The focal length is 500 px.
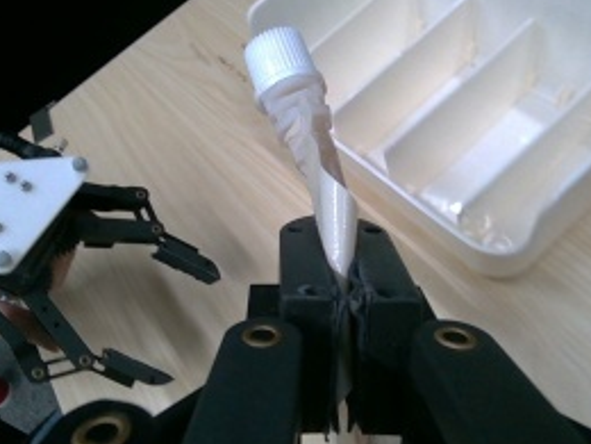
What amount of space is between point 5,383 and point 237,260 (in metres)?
1.06

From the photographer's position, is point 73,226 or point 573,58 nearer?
point 73,226

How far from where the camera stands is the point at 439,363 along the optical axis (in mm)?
65

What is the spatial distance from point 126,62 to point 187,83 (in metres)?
0.10

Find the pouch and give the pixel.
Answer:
[314, 160]

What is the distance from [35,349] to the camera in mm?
244

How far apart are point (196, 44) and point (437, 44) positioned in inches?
10.04

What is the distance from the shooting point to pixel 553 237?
10.80 inches

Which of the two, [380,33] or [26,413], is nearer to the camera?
[380,33]

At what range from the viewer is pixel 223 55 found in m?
0.46

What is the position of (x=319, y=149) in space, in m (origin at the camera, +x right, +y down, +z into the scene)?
(0.005, -0.015, 0.101)

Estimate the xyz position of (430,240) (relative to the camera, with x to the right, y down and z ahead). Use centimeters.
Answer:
(8.5, 1.1, 31.4)

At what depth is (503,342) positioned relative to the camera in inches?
10.75

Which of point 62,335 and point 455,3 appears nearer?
point 62,335

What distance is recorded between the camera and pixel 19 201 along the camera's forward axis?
21.1 centimetres

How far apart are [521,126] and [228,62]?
0.26 m

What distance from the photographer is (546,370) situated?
0.26 m

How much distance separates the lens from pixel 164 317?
13.62 inches
